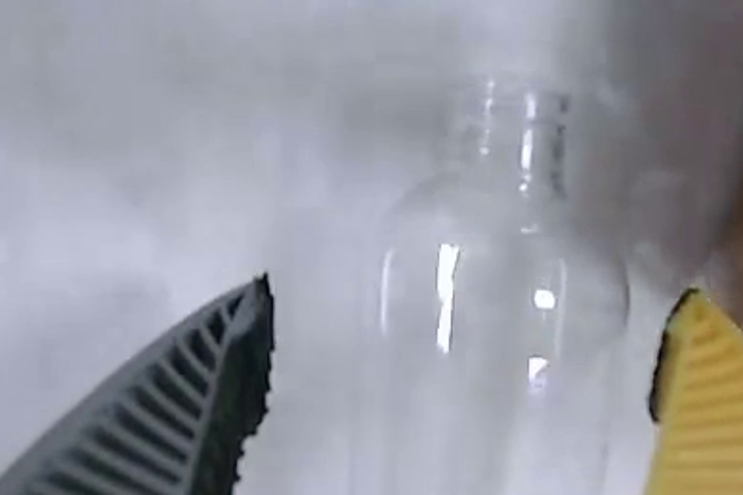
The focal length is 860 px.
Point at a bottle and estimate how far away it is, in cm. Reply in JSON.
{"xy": [489, 346], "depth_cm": 16.0}
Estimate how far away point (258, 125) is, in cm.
15.1
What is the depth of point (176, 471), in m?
0.09
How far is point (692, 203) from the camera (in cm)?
15.3
